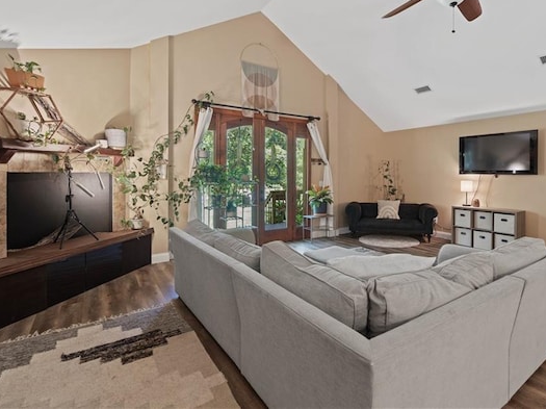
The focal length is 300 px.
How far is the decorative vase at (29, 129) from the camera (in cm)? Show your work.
Edge pixels: (15, 127), (40, 127)
Physical size ~ 25.2 cm
Size in pixels = 40 - 15 = 25 px
Depth = focal length * physical size / size in pixels = 300 * 25.2 / 25 = 302.4 cm
